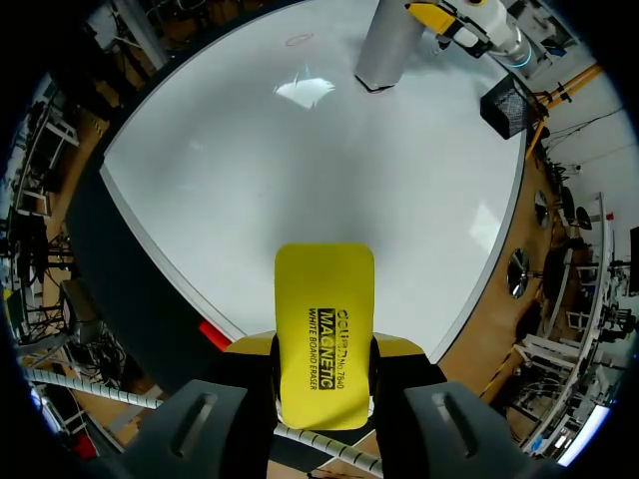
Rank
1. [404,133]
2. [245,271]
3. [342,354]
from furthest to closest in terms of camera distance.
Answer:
1. [404,133]
2. [245,271]
3. [342,354]

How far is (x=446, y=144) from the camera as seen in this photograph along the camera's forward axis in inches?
8.62

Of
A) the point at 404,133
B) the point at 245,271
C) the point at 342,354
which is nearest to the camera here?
the point at 342,354

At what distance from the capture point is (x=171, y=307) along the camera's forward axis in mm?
183

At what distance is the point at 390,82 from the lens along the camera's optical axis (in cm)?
20.5

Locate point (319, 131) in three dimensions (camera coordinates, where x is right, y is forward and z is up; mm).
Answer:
(-5, 207, 124)

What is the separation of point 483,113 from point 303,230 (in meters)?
0.362

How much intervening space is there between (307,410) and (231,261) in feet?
0.500

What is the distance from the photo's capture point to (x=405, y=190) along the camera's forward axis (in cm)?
20.9

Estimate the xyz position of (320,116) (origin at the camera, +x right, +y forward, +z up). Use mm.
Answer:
(-4, 209, 146)

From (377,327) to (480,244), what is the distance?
0.549ft

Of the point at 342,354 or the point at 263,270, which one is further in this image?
the point at 263,270

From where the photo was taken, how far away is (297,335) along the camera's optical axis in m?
0.096

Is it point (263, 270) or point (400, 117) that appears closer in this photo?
point (263, 270)

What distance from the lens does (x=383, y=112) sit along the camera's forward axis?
8.46 inches

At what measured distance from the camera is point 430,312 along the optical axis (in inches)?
8.01

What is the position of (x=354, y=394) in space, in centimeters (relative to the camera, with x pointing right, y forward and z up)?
(1.6, 8.9, -7.9)

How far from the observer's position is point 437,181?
0.214 metres

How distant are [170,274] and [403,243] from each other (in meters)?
0.255

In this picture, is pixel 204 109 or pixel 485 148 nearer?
pixel 204 109

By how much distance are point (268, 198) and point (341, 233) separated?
0.263 feet

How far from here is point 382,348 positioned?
0.305 ft

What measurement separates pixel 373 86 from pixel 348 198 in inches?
6.40
